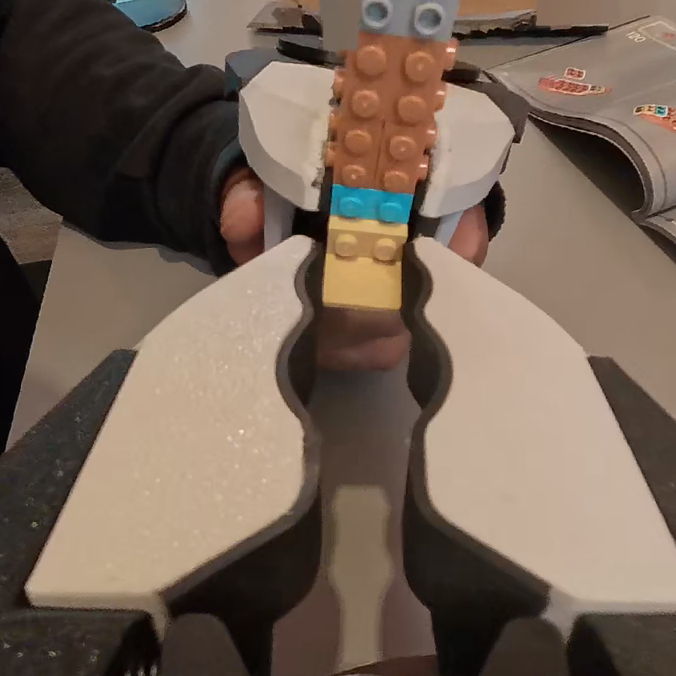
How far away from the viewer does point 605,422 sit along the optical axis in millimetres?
84

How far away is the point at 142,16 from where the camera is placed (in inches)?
20.23

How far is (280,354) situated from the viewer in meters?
0.10

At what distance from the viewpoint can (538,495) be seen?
0.07m

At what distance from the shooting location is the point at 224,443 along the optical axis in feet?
0.27

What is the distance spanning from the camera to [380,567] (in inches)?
8.99

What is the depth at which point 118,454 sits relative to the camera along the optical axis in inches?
3.15

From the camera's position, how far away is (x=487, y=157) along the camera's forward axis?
0.462ft

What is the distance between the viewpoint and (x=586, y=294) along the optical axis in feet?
0.92
